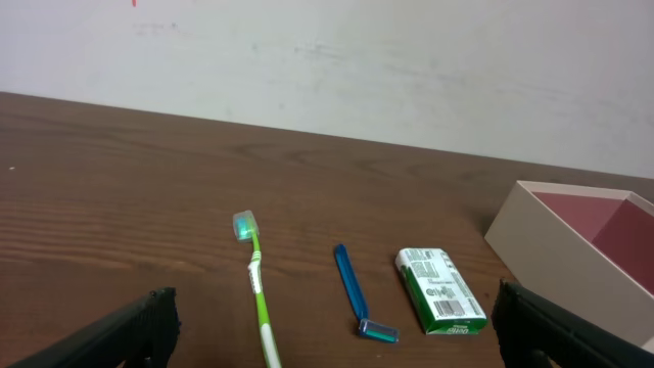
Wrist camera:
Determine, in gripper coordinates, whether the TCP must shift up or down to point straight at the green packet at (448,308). down
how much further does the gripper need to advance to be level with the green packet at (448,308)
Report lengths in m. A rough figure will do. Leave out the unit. 0.14
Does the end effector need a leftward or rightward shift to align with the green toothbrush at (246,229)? left
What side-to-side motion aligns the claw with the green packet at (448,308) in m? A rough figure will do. right: 0.10
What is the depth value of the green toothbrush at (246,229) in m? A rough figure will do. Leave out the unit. 0.35
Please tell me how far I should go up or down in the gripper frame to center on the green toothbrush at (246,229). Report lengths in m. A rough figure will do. down: 0.12
